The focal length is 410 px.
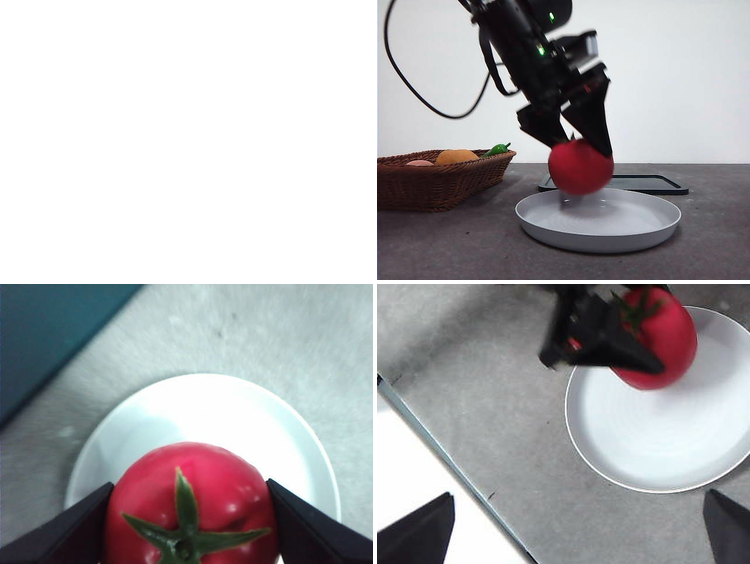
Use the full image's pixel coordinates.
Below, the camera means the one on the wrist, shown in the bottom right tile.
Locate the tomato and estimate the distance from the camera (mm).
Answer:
[664, 341], 309 mm

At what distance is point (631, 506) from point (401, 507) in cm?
25.4

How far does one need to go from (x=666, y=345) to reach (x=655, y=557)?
170 millimetres

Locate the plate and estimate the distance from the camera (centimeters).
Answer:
(692, 434), 35.6 centimeters

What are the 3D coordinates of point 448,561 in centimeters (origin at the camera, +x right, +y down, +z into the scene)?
(-11.1, 13.3, 41.0)

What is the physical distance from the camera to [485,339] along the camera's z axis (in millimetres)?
502

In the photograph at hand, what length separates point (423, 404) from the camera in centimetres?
49.9

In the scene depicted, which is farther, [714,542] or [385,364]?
[385,364]

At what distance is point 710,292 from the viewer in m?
0.405

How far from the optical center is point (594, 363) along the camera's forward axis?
0.298 m

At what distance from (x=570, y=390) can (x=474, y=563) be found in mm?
187

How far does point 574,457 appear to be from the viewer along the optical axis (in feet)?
1.300

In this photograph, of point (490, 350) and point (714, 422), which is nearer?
point (714, 422)

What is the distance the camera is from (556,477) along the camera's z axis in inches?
15.60

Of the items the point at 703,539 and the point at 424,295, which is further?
the point at 424,295

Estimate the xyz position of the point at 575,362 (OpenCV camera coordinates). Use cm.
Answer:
(0.9, -4.5, 29.6)

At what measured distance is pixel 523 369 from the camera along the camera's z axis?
461 mm

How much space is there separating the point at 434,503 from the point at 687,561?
263 millimetres

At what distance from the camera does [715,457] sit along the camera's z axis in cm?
34.0
